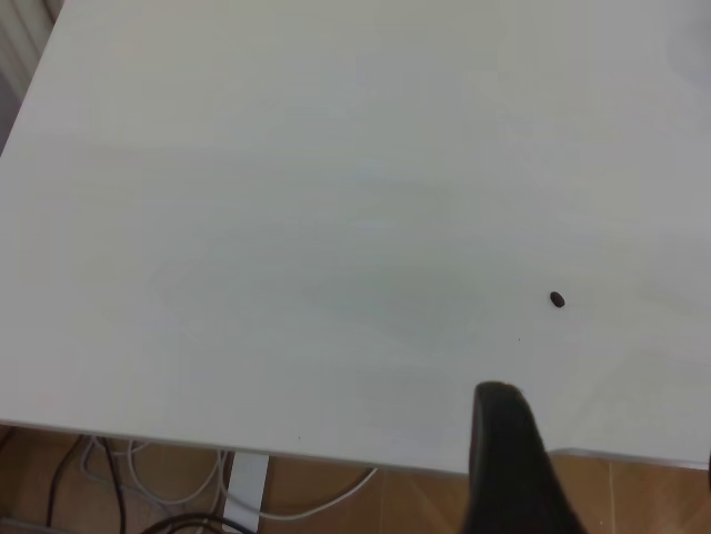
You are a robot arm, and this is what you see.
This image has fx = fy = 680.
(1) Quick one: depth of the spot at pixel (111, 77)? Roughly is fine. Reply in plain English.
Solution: Looks like 583 mm.
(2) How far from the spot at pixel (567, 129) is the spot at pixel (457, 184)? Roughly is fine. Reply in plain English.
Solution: It's about 111 mm.
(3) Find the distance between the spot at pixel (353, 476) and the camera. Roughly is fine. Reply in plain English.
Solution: Approximately 1383 mm.
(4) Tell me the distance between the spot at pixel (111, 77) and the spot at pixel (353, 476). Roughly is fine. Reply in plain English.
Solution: About 1005 mm, straight-line.
